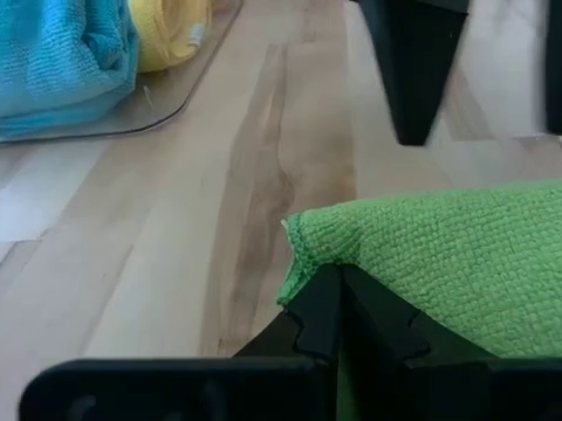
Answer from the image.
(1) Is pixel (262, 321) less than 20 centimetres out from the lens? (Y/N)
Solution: Y.
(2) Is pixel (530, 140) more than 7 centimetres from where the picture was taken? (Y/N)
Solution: Y.
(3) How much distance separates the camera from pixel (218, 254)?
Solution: Approximately 14.3 centimetres.
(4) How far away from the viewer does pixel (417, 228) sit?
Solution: About 10.0 centimetres from the camera.
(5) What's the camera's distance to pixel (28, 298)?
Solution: Around 14.4 centimetres.
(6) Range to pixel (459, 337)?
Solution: The camera is 6.3 centimetres from pixel (459, 337).
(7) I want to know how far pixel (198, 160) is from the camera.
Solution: The depth is 18.7 centimetres.
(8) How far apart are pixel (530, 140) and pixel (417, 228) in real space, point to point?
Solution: Somewhere around 9.6 centimetres.
